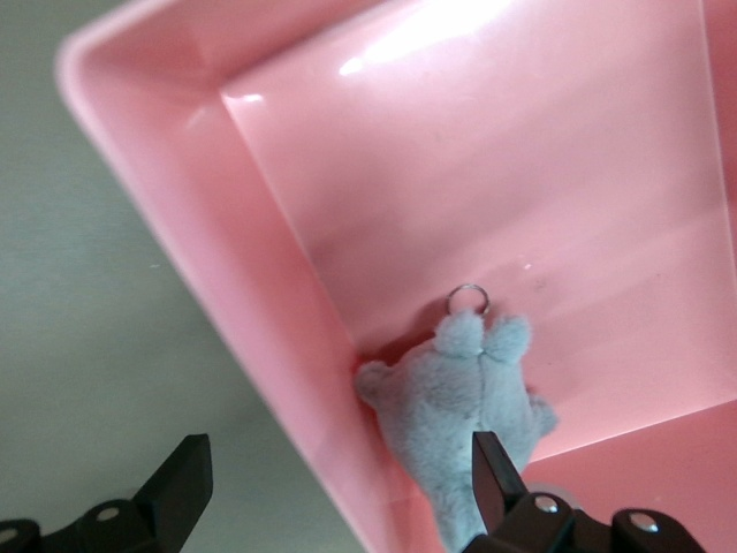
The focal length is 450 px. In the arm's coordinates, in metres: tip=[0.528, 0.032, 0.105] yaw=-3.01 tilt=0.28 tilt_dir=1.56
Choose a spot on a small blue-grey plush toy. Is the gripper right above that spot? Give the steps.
Small blue-grey plush toy: pixel (454, 386)
Going straight down, the gripper lands at: (357, 307)
Offset right in the picture ≈ 0.050 m
Offset up in the picture ≈ -0.016 m
Picture right, in the arm's axes = (cos(yaw), sin(yaw)) = (cos(-3.01), sin(-3.01)) = (-0.991, -0.131)
Picture up, in the arm's axes = (-sin(yaw), cos(yaw)) = (0.131, -0.991)
Move = offset right × picture right + offset up × picture up = 0.050 × (-0.991, -0.131) + (-0.016) × (0.131, -0.991) = (-0.052, 0.009) m
Target = tip + move = (0.528, 0.032) + (-0.052, 0.009) = (0.476, 0.041) m
Distance to move = √((-0.052)² + 0.009²) = 0.053 m
Lined up (within 0.02 m)? 0.053 ≥ 0.02, so no
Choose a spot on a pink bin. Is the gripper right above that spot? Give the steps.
Pink bin: pixel (334, 161)
Going straight down, the gripper lands at: (357, 307)
Offset right in the picture ≈ -0.010 m
Offset up in the picture ≈ 0.085 m
Picture right, in the arm's axes = (cos(yaw), sin(yaw)) = (cos(-3.01), sin(-3.01)) = (-0.991, -0.131)
Picture up, in the arm's axes = (-sin(yaw), cos(yaw)) = (0.131, -0.991)
Move = offset right × picture right + offset up × picture up = -0.010 × (-0.991, -0.131) + 0.085 × (0.131, -0.991) = (0.021, -0.083) m
Target = tip + move = (0.528, 0.032) + (0.021, -0.083) = (0.549, -0.051) m
Distance to move = √(0.021² + (-0.083)²) = 0.086 m
Lined up (within 0.02 m)? 0.086 ≥ 0.02, so no
